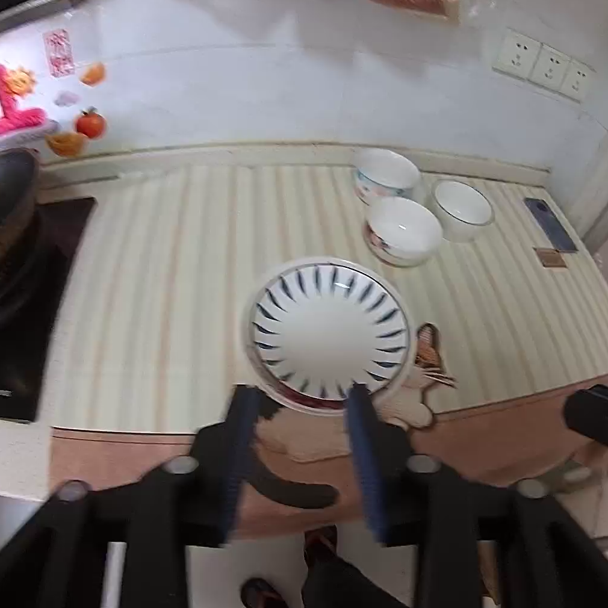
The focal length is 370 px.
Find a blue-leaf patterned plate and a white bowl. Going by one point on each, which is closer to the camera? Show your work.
Blue-leaf patterned plate: at (326, 326), depth ≈ 45.7 cm
White bowl: at (403, 234), depth ≈ 52.5 cm
Compare the depths: 45.7 < 52.5
Closer: blue-leaf patterned plate
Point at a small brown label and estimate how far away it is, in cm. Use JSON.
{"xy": [551, 259], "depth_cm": 59.6}
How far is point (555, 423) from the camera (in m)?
0.41
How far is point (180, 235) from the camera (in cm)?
53.8
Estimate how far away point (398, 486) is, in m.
0.07
